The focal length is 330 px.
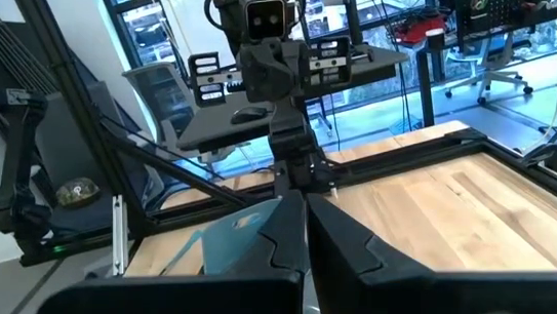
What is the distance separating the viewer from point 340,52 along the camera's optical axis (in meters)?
0.399

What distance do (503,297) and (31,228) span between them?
2.892 ft

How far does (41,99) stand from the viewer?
0.789 meters

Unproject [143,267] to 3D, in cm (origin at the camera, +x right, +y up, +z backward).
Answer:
(-25.0, -20.3, -61.6)

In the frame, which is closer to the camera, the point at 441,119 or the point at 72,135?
the point at 72,135

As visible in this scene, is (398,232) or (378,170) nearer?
(398,232)

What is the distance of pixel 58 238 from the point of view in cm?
76.4

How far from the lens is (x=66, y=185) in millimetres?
1851

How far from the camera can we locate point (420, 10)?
8.398 feet

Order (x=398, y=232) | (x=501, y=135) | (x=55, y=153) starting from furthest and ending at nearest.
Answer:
(x=501, y=135) > (x=55, y=153) > (x=398, y=232)

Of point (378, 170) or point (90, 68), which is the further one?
point (90, 68)

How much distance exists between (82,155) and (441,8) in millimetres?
2658

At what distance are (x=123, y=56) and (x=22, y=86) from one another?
1048 mm

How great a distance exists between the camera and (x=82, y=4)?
3.038 metres

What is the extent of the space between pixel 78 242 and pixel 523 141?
104.61 inches

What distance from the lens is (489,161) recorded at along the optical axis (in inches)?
24.44

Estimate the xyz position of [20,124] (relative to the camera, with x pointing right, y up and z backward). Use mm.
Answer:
(-571, 72, -725)

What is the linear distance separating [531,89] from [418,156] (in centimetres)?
312.2

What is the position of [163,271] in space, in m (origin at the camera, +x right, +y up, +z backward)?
(-0.201, -0.200, -0.585)

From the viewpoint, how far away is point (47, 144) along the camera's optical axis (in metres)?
1.843

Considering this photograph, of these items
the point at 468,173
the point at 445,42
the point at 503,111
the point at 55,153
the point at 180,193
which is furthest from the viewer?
the point at 503,111

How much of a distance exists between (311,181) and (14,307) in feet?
7.672

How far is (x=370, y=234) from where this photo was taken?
7.5 cm
